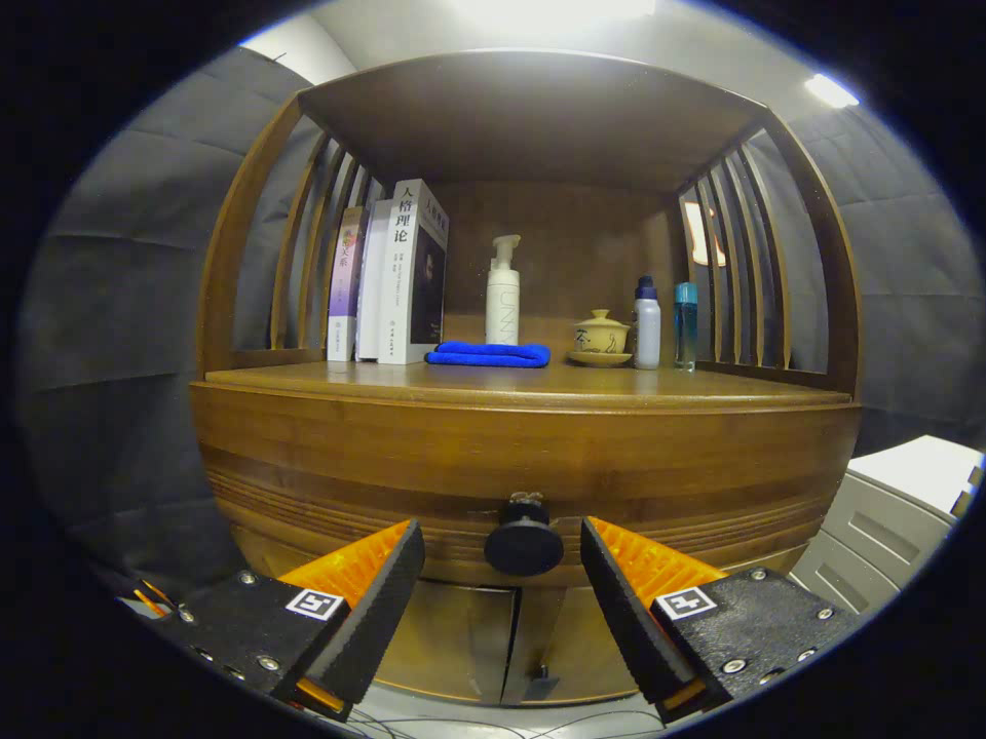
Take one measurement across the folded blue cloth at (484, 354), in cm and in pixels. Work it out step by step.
True span ≈ 14.1 cm
Edges: (429, 353), (550, 357)
Span in pixels = √((550 − 429)² + (357 − 353)²) = 121 px
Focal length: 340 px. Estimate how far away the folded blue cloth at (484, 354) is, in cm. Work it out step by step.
Depth = focal length × true span ÷ span in pixels = 340 × 14.1 ÷ 121 = 39.6 cm
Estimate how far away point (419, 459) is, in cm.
18.2
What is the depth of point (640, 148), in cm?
33.7
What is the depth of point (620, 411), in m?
0.17
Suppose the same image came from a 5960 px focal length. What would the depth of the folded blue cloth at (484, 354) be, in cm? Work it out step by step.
Depth = focal length × true span ÷ span in pixels = 5960 × 14.1 ÷ 121 = 694.5 cm
